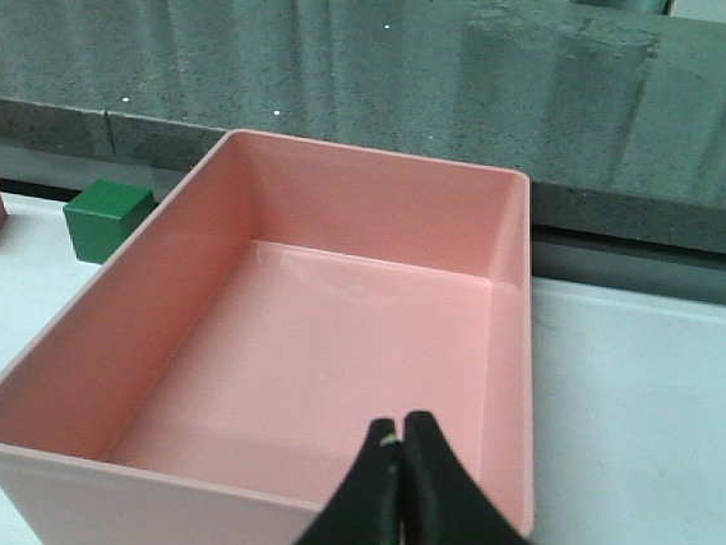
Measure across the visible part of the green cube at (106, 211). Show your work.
True size: about 6.7 cm
Opposite edges: (72, 245), (132, 186)
Size in the image = sqrt((132 - 72)^2 + (245 - 186)^2) = 84 px
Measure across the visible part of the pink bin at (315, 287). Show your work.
True size: about 25.2 cm
Opposite edges: (15, 360), (530, 360)
Size in the image = 530 - 15 = 515 px
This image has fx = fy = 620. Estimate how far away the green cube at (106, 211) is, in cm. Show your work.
Depth = focal length * true size / size in the image = 620 * 6.7 / 84 = 49.5 cm
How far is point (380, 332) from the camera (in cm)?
47.2
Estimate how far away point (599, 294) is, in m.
0.54
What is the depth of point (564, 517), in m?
0.36
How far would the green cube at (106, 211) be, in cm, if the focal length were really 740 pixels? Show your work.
Depth = focal length * true size / size in the image = 740 * 6.7 / 84 = 59.0 cm
